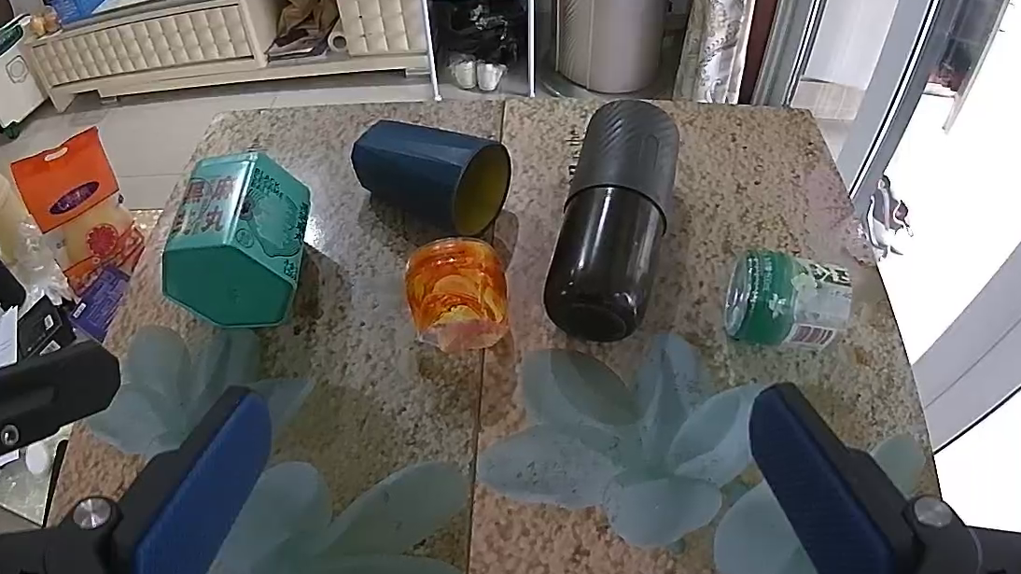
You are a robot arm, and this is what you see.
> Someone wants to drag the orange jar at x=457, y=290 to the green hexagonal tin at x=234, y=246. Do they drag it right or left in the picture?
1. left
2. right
1
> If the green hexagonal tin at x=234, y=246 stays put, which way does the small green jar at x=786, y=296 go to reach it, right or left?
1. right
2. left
2
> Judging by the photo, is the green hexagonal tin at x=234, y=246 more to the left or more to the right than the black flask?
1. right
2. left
2
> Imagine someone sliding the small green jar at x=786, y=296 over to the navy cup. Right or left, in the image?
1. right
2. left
2
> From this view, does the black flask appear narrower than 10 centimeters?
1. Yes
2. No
1
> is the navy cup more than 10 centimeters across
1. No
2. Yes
1
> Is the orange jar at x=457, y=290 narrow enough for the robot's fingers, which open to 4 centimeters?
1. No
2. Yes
1
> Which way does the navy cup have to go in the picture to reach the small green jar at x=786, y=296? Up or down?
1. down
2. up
1
